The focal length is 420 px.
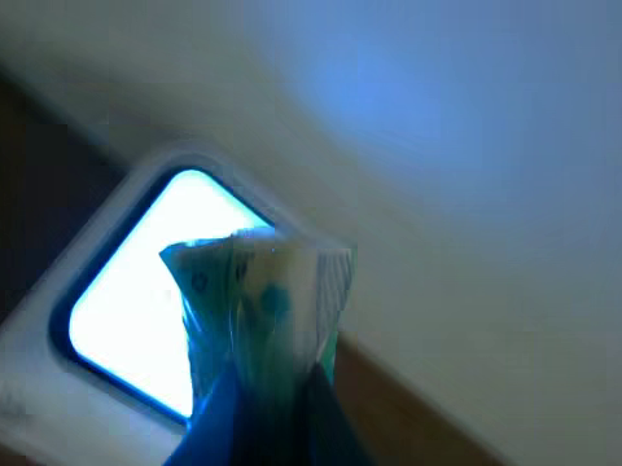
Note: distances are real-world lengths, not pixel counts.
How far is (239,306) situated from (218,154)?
154mm

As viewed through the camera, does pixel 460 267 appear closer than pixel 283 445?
No

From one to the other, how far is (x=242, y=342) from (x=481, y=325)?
0.216m

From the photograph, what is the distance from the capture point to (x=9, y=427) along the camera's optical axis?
0.498 feet

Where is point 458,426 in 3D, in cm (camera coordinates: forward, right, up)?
(33.3, 11.2, -14.9)

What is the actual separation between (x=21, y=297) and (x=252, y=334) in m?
0.147

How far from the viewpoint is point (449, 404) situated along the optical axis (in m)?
0.330

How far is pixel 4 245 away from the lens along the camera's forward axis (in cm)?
17.4

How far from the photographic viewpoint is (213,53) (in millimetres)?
182

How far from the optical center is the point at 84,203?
0.671ft

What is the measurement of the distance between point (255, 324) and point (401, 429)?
0.827 ft

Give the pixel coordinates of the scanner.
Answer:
(108,338)

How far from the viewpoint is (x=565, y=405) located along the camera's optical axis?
0.968ft

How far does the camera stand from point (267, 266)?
3.27 inches

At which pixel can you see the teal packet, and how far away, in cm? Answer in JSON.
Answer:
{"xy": [263, 304], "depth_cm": 8.1}

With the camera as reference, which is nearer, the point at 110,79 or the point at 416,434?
the point at 110,79

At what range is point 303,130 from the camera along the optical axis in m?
0.197

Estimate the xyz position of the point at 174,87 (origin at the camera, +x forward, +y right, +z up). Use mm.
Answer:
(200, -67, 72)

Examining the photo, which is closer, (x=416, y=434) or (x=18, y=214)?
(x=18, y=214)
